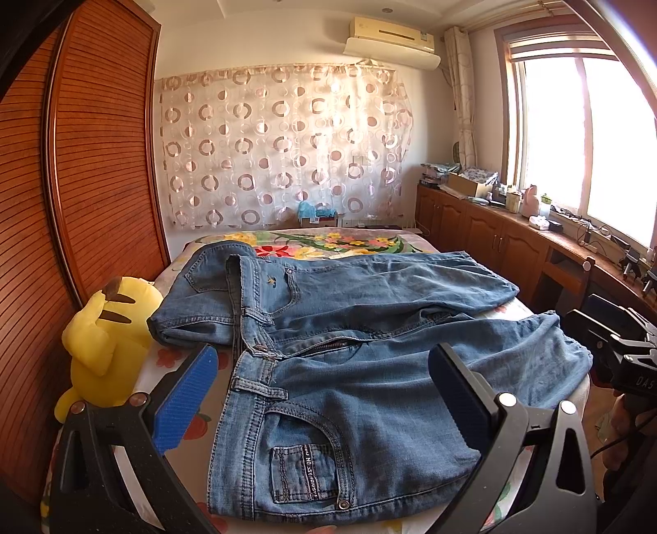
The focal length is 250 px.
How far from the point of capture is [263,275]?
0.393 meters

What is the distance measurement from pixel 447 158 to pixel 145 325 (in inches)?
99.90

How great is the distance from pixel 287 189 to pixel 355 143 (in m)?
0.688

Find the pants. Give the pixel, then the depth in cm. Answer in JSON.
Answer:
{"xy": [370, 362], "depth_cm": 26.4}

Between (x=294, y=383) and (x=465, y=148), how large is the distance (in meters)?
2.213

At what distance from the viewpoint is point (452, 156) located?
2010 mm

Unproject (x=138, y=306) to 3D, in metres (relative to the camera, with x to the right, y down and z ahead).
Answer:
(-0.464, 0.078, 0.515)

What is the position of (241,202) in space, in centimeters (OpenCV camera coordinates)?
(-67.4, -60.6, 197.0)

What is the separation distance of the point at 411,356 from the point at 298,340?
139 mm

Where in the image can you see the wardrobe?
[82, 164]

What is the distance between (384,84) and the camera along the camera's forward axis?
1.649m

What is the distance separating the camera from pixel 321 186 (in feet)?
6.661

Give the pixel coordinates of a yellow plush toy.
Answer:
(105, 349)

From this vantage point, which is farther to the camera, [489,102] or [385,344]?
[489,102]

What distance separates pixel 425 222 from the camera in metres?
2.105

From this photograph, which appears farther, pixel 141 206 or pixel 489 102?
pixel 489 102

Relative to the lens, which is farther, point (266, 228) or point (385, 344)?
point (266, 228)

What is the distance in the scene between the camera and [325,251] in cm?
127.0

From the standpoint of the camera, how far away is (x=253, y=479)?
15.1cm

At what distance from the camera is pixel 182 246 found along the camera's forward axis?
6.700ft
